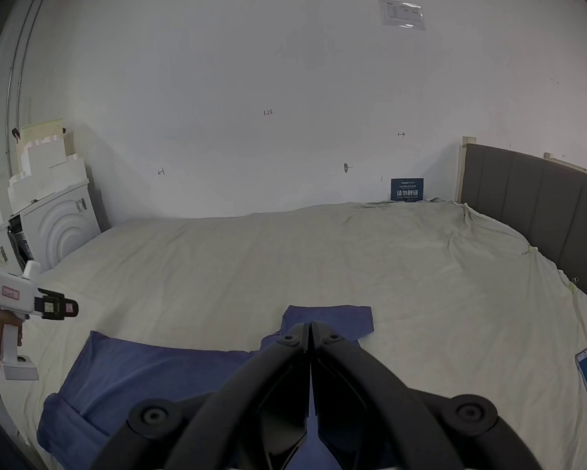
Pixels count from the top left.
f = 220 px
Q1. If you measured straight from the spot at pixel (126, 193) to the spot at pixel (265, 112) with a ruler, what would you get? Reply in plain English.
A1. Estimated: 1008 mm.

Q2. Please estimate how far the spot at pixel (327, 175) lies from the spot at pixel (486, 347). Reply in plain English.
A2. That's roughly 911 mm.

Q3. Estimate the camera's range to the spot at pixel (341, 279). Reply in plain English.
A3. Roughly 518 mm.

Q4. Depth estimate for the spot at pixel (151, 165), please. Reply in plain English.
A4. Close to 1059 mm.

